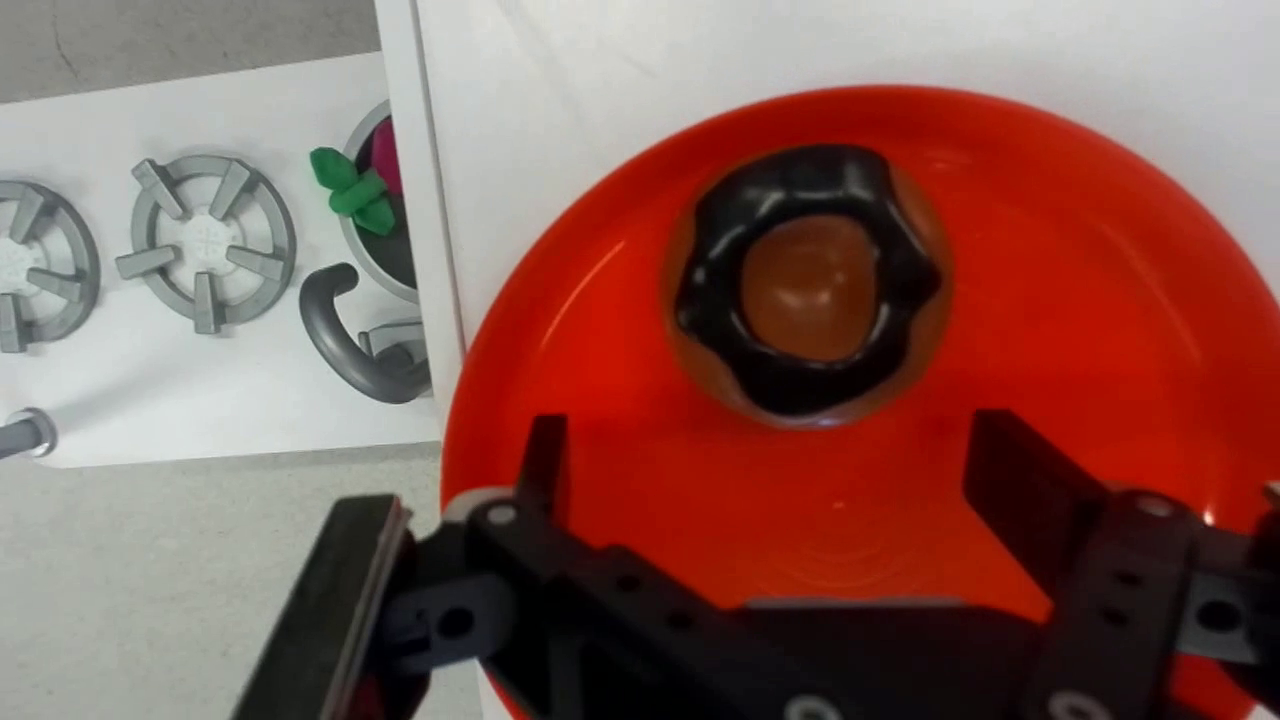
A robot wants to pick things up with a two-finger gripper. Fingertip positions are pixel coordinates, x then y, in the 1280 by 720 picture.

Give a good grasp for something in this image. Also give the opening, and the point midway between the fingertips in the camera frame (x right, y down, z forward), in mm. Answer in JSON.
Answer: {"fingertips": [[312, 183], [377, 181]], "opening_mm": 51, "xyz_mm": [-223, -135, 560]}

